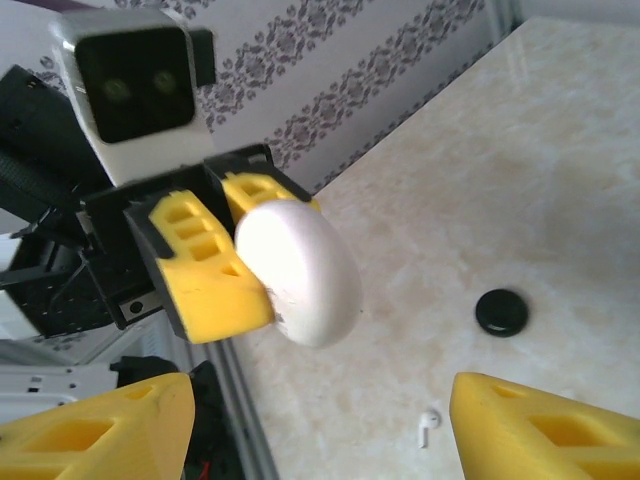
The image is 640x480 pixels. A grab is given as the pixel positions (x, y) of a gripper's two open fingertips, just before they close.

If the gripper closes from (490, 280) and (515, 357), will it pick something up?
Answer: Yes

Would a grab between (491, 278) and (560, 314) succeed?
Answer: No

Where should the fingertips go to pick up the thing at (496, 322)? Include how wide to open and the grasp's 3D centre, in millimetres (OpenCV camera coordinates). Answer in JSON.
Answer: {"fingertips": [[467, 326], [538, 305]], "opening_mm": 68, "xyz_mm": [180, 71, 387]}

